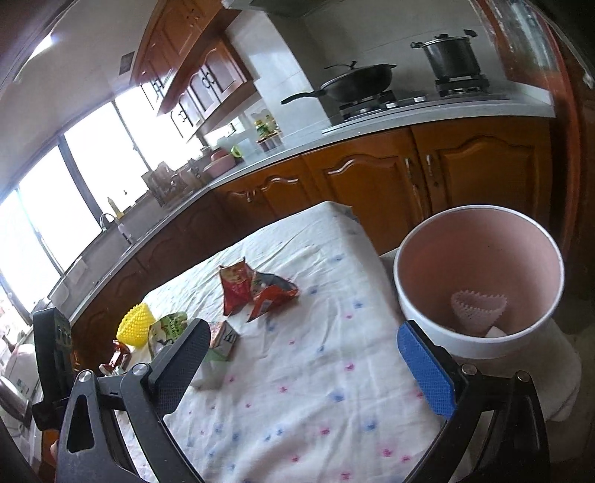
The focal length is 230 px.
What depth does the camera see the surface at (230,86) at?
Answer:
105.9cm
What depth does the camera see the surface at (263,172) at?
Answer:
106.6cm
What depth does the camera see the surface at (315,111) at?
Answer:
97.5cm
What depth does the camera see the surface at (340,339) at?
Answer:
22.1cm
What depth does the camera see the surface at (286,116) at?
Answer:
109.4cm
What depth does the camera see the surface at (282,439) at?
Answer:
15.1cm
